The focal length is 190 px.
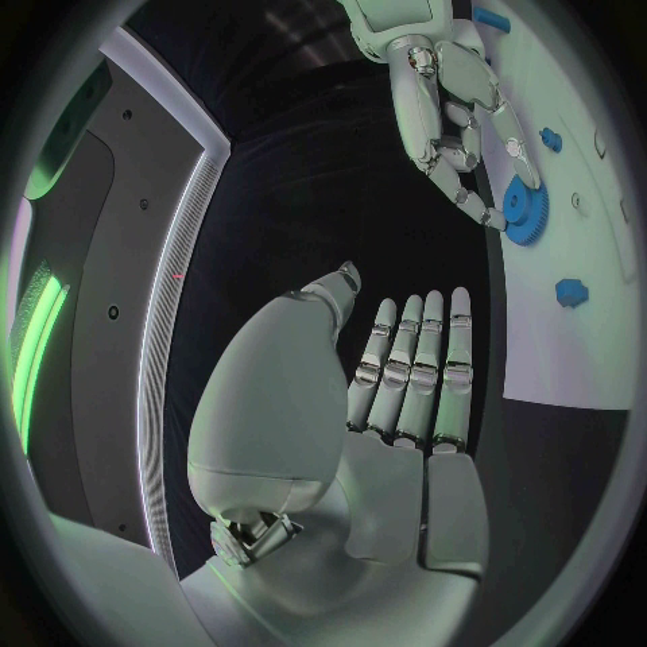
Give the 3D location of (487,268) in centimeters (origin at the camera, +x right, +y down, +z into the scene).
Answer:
(54.0, -14.7, 45.5)

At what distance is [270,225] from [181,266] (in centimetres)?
80.1

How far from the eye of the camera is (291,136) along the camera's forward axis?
0.955 metres

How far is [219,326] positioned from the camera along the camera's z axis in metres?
0.849

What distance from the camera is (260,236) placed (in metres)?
0.849

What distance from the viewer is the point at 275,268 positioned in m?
0.768

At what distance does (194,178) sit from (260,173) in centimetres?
62.6

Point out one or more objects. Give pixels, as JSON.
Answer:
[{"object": "blue gear", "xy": [526, 209]}]

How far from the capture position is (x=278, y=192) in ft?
2.864

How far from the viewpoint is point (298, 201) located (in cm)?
80.0

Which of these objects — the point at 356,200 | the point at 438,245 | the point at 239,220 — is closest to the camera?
the point at 438,245

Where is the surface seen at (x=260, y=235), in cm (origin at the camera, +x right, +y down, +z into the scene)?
(-33.2, -36.0, 85.2)

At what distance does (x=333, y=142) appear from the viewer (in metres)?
0.807

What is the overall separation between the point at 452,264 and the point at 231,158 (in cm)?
177.7

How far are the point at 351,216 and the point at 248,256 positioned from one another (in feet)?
1.738

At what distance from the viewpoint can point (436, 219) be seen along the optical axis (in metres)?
0.553

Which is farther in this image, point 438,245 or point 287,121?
point 287,121
